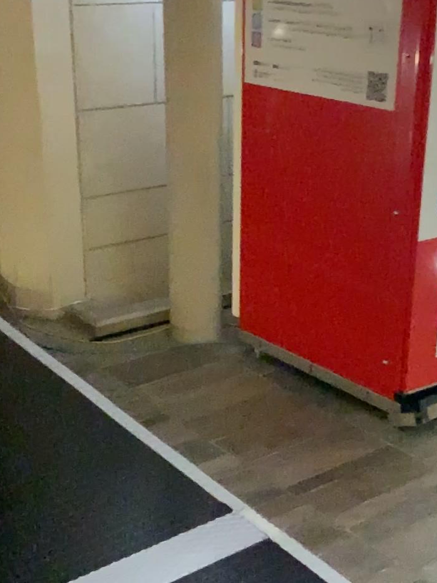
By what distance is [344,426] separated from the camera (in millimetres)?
3332

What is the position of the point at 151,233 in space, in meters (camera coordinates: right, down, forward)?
(-0.30, -0.26, 4.47)

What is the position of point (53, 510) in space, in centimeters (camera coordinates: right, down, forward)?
(-45, 60, 275)

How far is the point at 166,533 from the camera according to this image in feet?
8.70

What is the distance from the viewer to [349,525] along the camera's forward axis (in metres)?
2.75

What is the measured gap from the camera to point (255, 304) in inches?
148

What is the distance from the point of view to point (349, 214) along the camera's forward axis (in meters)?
3.29

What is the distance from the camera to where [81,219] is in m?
4.21

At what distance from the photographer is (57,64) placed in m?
3.96

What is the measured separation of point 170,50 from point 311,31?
792mm

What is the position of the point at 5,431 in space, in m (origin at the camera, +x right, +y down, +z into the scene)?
(-0.66, 0.43, 3.13)

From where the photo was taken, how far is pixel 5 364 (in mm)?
3529

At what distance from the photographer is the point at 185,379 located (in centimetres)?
368
